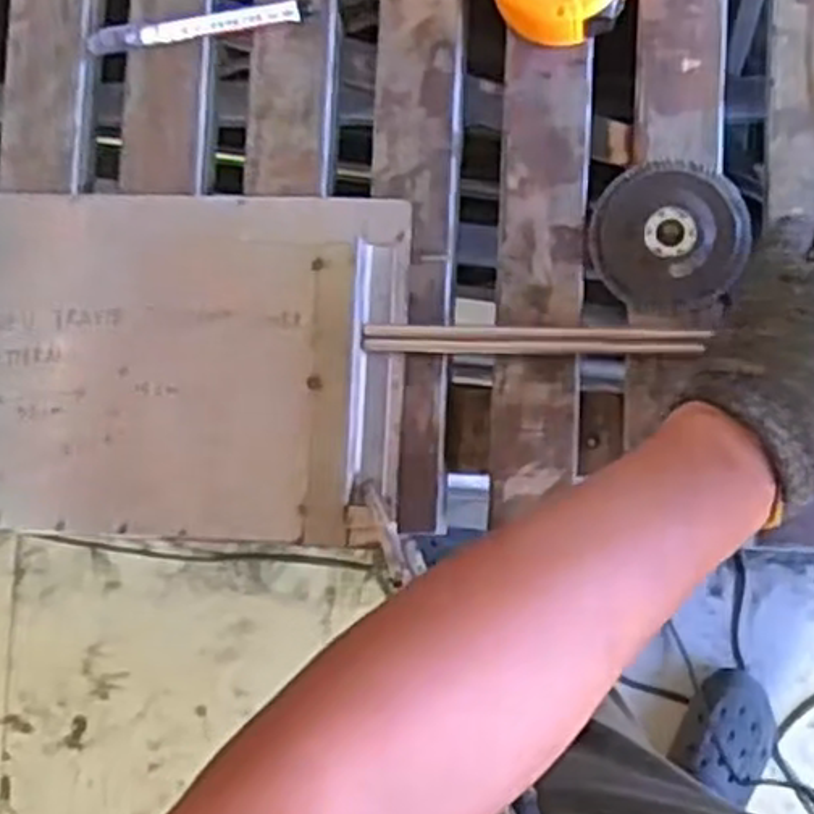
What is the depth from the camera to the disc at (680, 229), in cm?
58.4
